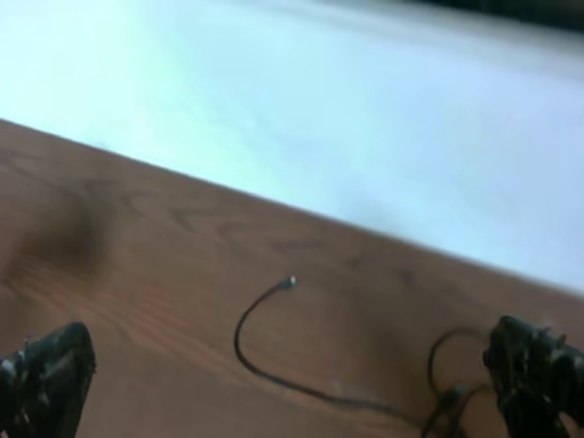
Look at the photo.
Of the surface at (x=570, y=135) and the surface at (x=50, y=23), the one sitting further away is the surface at (x=50, y=23).
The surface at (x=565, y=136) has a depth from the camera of 52 cm.
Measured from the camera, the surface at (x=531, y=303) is 67 cm away.
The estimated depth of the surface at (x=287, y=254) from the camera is 69 cm.
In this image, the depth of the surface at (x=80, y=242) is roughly 67 cm.
